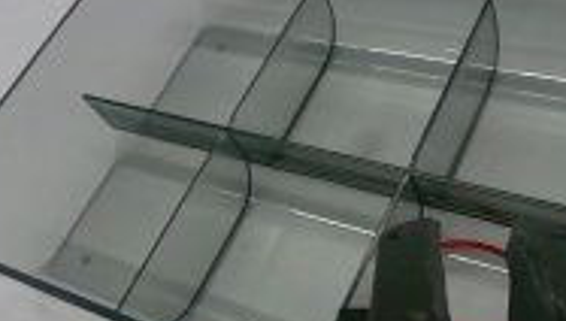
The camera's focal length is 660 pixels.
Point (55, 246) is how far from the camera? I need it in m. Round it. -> 0.23 meters.
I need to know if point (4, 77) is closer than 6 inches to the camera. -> No.
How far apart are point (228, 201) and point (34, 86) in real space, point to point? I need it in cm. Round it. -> 7 centimeters.
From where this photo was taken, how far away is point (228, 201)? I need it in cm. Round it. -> 20 centimeters.
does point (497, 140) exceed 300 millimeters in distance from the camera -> No.
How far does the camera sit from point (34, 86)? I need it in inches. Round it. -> 8 inches.
